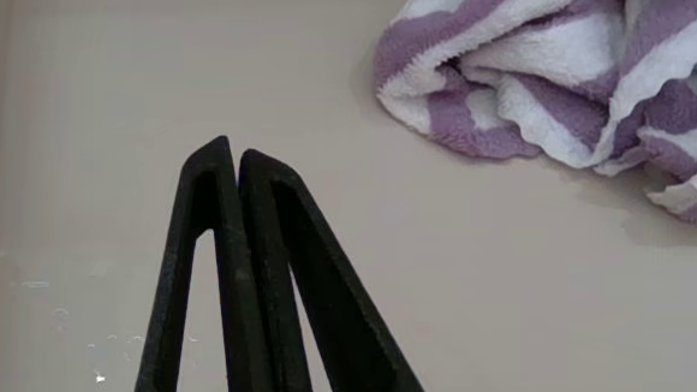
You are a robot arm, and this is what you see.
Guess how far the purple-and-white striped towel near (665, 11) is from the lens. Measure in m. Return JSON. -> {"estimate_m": 0.324}
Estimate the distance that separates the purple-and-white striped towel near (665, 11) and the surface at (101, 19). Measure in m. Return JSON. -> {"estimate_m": 0.239}
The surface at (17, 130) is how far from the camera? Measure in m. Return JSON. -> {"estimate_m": 0.315}
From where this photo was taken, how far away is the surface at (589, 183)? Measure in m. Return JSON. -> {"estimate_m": 0.340}
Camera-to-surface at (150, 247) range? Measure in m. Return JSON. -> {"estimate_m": 0.292}
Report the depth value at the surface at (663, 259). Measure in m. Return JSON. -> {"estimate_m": 0.323}
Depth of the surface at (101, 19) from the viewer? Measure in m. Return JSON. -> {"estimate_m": 0.359}
